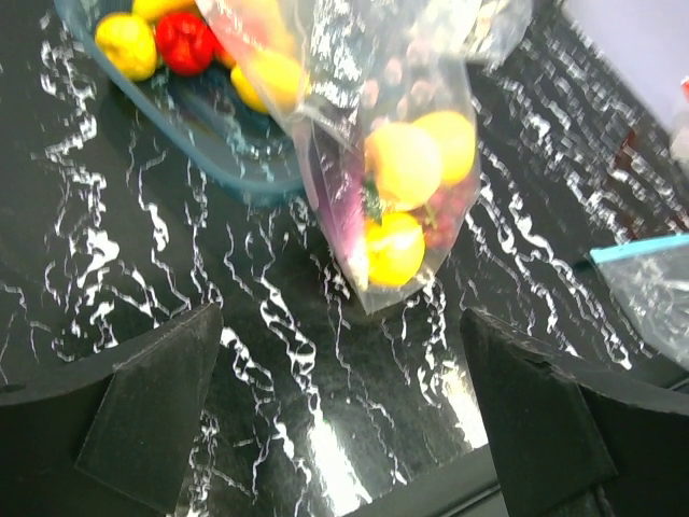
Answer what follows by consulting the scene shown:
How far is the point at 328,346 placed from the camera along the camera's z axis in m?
0.397

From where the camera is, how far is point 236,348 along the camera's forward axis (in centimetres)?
37.6

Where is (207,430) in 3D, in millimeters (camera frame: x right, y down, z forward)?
(-113, 137, 341)

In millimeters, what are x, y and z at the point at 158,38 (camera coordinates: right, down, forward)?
(-207, -247, 459)

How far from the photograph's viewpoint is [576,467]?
0.246 ft

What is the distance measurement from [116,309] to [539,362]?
0.368m

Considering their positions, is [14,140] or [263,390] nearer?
[263,390]

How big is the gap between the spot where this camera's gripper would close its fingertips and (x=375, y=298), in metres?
0.258

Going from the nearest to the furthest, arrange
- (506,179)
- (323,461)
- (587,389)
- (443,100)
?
(587,389), (323,461), (443,100), (506,179)

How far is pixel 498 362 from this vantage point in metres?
0.115

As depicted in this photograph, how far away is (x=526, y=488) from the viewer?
0.321 ft

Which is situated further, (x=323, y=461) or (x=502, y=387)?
(x=323, y=461)

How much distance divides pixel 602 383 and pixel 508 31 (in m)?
0.749

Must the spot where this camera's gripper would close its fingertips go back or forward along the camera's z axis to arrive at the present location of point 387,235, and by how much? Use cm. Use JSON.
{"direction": "forward", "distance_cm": 23.7}

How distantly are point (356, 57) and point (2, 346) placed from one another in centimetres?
36.1

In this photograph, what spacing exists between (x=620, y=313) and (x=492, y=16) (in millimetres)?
510

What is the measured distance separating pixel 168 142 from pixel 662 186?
69.9cm

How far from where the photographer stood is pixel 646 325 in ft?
1.621

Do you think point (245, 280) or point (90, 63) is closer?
point (245, 280)

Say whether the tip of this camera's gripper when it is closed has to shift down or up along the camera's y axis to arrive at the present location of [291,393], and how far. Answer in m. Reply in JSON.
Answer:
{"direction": "down", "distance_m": 0.096}

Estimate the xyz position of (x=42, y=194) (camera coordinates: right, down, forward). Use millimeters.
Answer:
(-292, -65, 399)

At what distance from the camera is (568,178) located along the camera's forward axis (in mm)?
589

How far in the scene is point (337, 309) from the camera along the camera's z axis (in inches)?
16.39

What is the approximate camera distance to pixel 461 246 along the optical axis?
0.490 m

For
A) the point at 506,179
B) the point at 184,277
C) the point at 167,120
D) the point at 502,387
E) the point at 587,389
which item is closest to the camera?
the point at 587,389

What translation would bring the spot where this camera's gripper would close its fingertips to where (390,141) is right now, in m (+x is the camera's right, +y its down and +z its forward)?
(0.040, -0.123, 0.209)

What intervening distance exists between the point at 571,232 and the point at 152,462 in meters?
0.564
